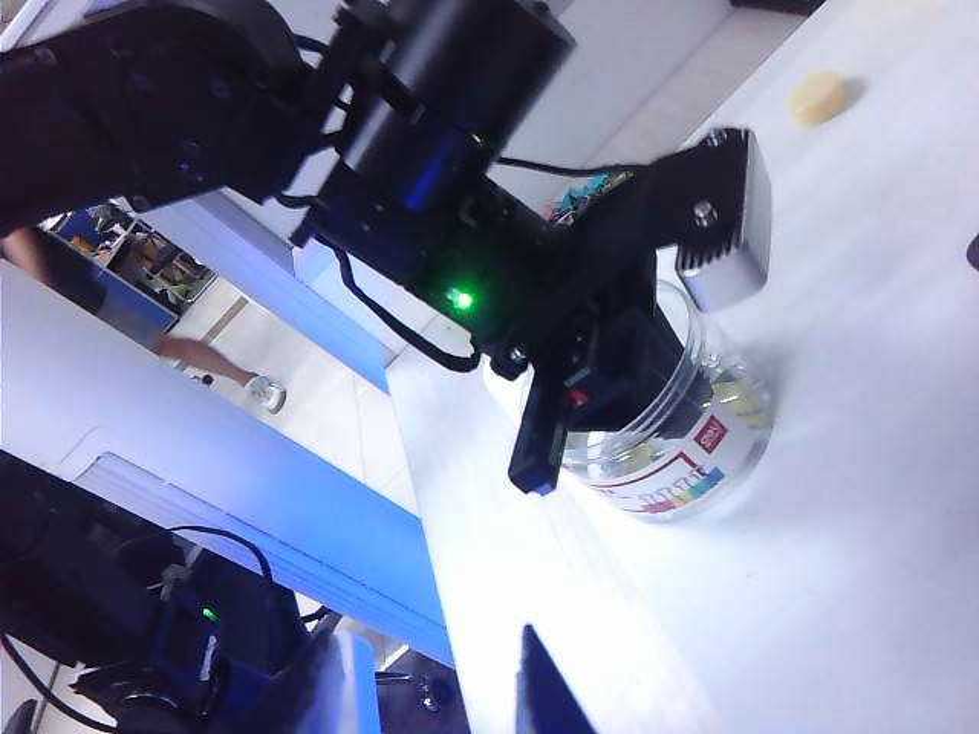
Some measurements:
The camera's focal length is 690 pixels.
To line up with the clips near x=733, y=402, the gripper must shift right.
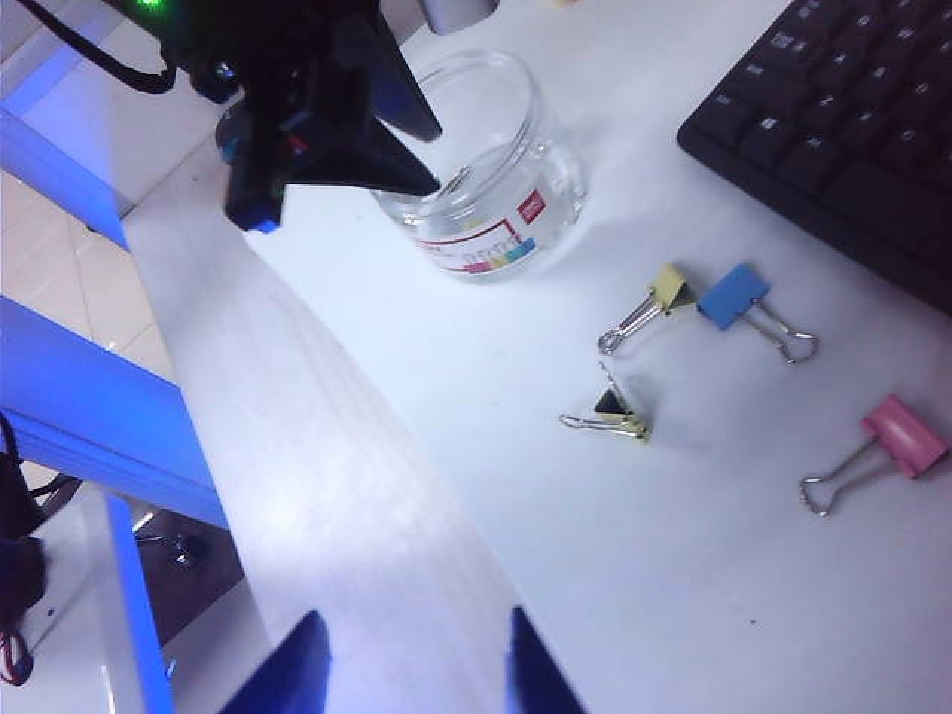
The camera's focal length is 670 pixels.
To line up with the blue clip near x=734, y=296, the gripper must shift right.
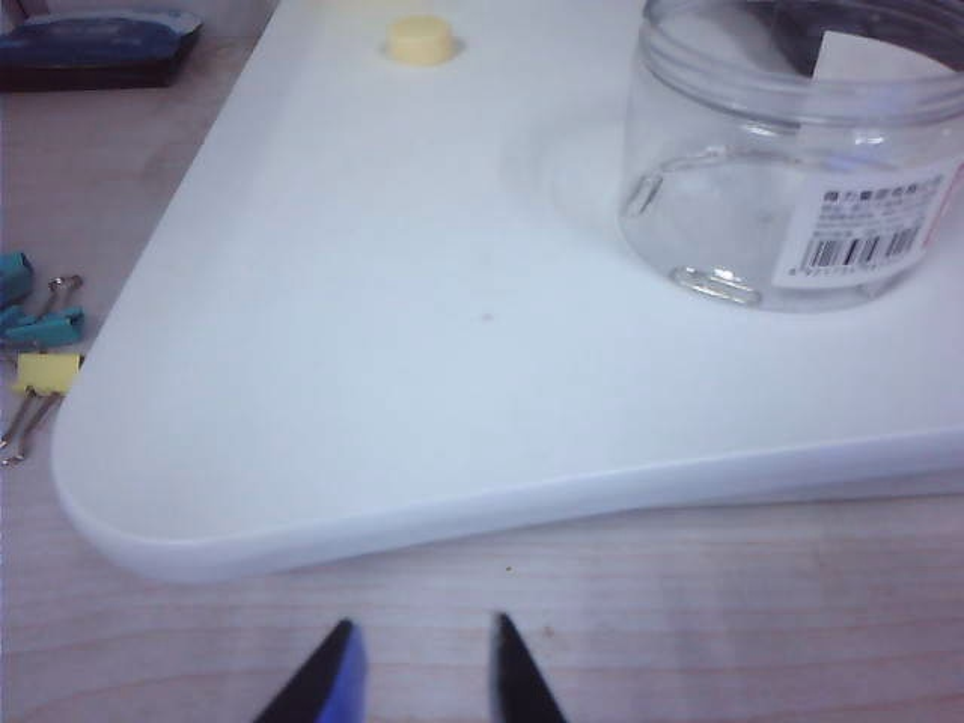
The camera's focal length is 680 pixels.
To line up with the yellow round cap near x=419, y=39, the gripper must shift left.
